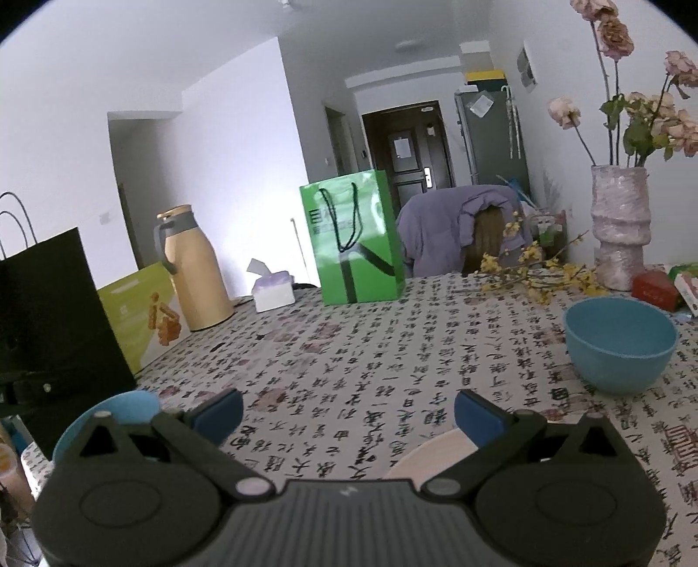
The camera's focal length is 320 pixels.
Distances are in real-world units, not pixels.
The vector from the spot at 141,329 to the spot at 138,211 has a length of 4242 millimetres.
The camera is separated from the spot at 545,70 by 1297 millimetres.
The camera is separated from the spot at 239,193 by 3161 millimetres.
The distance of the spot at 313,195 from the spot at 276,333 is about 307 millimetres.
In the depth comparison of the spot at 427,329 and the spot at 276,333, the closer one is the spot at 427,329.
